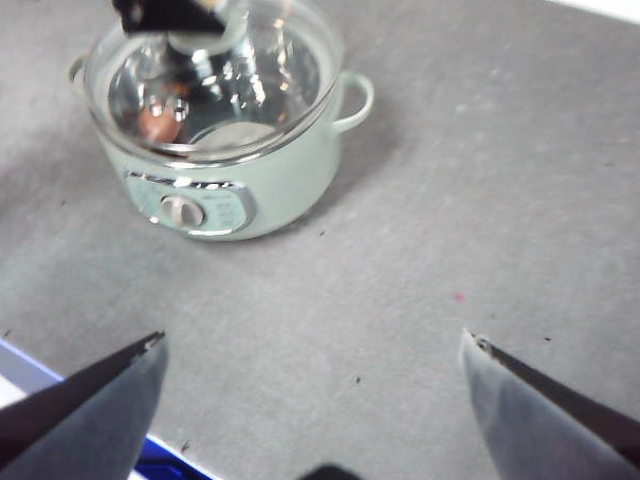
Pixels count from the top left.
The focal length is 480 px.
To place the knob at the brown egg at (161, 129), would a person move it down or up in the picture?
up
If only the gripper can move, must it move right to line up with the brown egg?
no
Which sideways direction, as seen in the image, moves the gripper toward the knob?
left
